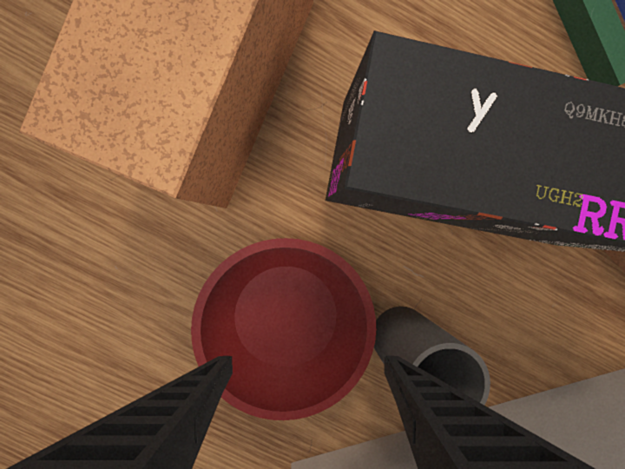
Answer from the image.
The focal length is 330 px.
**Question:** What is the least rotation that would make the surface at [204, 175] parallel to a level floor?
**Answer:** 90 deg.

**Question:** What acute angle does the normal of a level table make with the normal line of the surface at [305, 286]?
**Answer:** 0 deg.

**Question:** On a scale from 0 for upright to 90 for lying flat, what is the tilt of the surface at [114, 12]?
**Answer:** 90 deg.

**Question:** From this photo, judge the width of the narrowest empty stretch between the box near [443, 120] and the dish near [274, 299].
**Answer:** 22mm.

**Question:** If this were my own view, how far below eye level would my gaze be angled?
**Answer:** 86 deg.

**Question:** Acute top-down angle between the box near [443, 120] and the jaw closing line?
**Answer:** 11 deg.

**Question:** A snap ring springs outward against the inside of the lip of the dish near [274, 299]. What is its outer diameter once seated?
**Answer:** 77mm.

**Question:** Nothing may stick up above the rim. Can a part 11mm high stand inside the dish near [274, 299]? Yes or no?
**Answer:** Yes.

